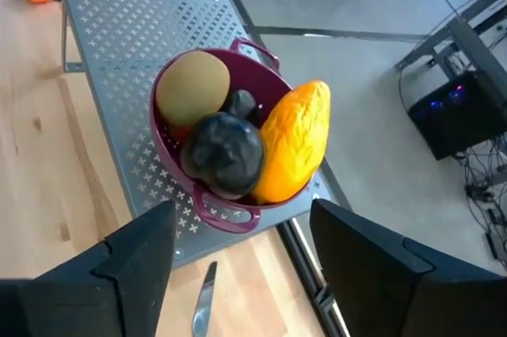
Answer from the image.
Toward the purple bowl at 225,220, does the elongated orange fruit at 294,141 need to move up or down in the image?
down
If the elongated orange fruit at 294,141 had to go to where the thin silver knife at 203,299 is, what would the move be in the camera's left/right, up/down and forward/back directions?
7.5cm to the left, 18.4cm down, 15.8cm forward
Camera-relative depth: does the thin silver knife at 203,299 move closer or farther to get to the purple bowl at 225,220?
closer
